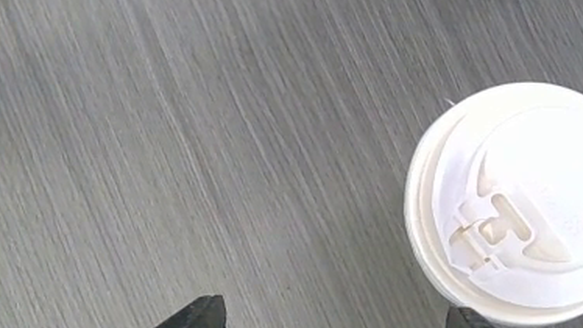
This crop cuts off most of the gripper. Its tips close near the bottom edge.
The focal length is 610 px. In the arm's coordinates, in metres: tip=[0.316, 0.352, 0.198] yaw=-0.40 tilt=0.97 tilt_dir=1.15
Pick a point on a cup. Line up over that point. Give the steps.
Cup: pixel (526, 196)
Where the gripper would land: (332, 313)
Offset right in the picture ≈ 0.068 m
Offset up in the picture ≈ 0.043 m
Picture right, in the arm's axes = (cos(yaw), sin(yaw)) = (cos(-0.40), sin(-0.40)) = (0.921, -0.389)
Picture up, in the arm's axes = (-sin(yaw), cos(yaw)) = (0.389, 0.921)
Move = offset right * picture right + offset up * picture up = 0.068 * (0.921, -0.389) + 0.043 * (0.389, 0.921) = (0.079, 0.013) m
New position = tip + move = (0.316, 0.352) + (0.079, 0.013) = (0.395, 0.365) m
Length of the move = sqrt(0.079^2 + 0.013^2) = 0.080 m
Lined up before the move (within 0.02 m)? 0.080 >= 0.02, so no
